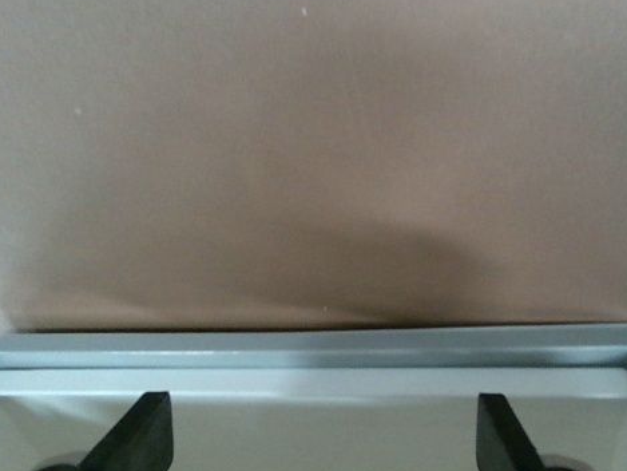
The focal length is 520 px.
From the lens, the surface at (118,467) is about 0.123 m away.
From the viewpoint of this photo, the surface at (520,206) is 0.157 m away.
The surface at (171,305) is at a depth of 0.213 m.
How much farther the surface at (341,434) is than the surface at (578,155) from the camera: 0.052 m.
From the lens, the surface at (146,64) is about 0.156 m away.
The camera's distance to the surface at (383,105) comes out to 0.147 m.
